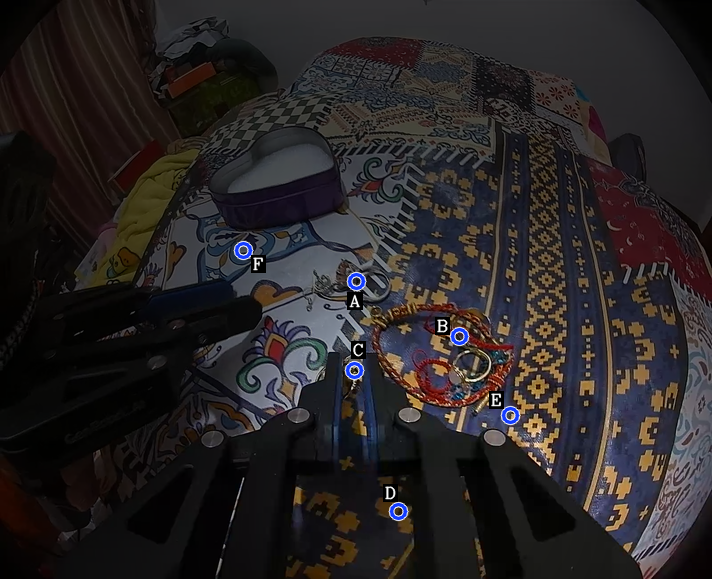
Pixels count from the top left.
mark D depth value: 76 mm
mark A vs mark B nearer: mark B
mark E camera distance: 99 mm
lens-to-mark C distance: 122 mm
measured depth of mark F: 174 mm
